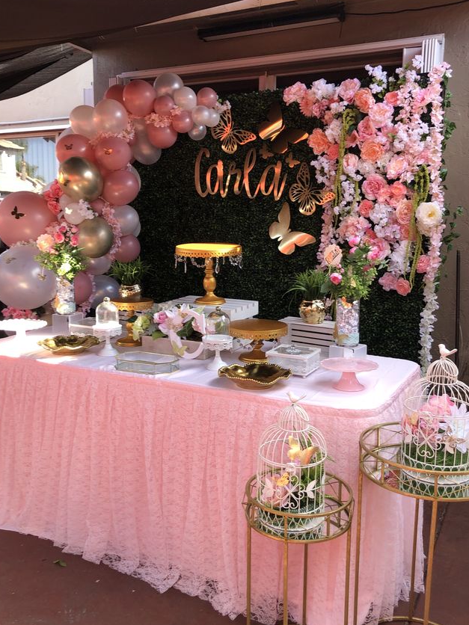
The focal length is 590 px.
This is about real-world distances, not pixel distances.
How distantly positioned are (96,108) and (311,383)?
8.02 ft

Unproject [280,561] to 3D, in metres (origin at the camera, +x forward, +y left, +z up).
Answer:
(2.21, -0.17, -0.93)

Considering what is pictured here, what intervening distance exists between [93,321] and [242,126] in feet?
5.77

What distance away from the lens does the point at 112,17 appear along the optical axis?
286cm

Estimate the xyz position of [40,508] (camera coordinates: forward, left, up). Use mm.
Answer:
(2766, 911, -923)

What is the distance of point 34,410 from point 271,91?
257 cm

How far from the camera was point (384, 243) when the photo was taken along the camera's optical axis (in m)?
3.69

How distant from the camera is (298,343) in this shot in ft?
9.89

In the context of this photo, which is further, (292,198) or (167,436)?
(292,198)

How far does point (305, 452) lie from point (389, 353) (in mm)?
2139

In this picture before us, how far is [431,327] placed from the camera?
3.72 m

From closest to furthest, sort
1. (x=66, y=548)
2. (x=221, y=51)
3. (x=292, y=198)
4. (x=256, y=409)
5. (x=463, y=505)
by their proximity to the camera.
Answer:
(x=256, y=409), (x=66, y=548), (x=463, y=505), (x=292, y=198), (x=221, y=51)

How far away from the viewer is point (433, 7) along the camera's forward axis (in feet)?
13.8

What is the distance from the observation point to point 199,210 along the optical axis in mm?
4324

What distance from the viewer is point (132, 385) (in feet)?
8.21

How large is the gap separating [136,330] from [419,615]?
175cm

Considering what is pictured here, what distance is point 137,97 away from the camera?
387cm

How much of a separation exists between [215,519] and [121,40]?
466cm

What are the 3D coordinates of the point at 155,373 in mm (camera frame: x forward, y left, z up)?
(2511, 337, -259)

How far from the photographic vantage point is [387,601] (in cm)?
224

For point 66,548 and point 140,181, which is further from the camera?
point 140,181

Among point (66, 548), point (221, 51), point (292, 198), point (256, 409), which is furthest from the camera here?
point (221, 51)
